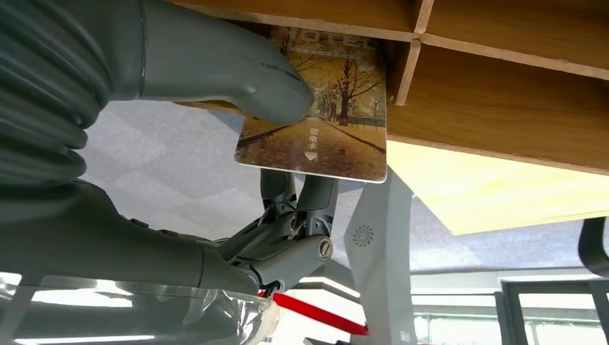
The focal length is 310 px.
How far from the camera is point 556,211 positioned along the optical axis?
15.04 inches

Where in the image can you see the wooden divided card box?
(495, 93)

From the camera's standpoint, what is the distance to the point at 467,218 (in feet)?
1.44

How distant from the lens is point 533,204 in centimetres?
37.8

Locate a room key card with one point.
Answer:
[338,136]

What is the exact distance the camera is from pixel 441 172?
1.197ft

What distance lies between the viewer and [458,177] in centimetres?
36.7

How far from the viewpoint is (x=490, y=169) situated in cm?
34.4

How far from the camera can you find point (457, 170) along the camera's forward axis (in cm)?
35.5

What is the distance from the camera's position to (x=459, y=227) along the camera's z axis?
0.47 meters
